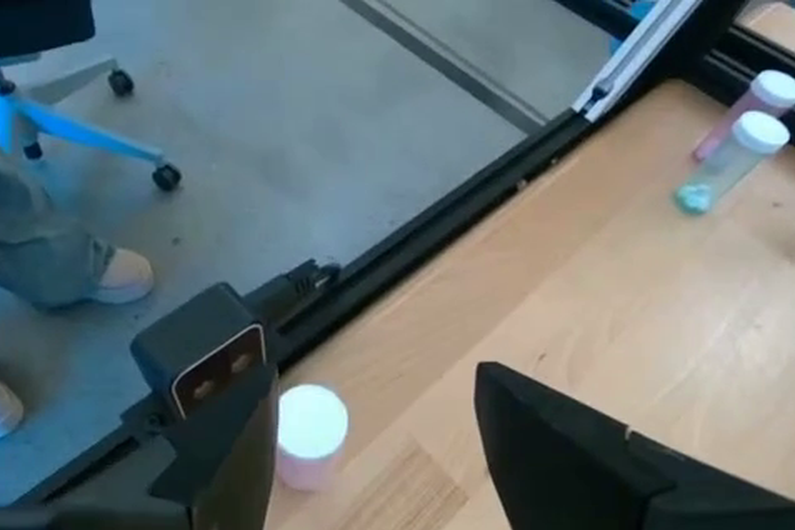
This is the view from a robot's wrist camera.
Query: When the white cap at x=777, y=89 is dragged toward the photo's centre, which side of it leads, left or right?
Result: left
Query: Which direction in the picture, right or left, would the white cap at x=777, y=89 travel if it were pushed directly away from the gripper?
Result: right
